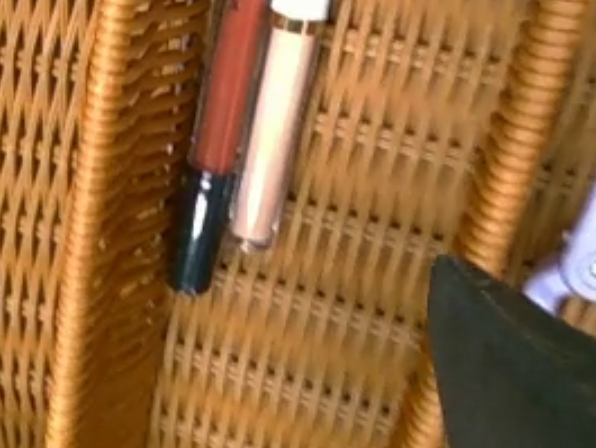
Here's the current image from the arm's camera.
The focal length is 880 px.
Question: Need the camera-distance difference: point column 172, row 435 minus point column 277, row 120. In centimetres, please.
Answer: 6.6 cm

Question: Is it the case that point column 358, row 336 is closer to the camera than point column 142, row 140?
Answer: no

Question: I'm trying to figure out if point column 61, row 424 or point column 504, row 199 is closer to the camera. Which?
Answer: point column 504, row 199

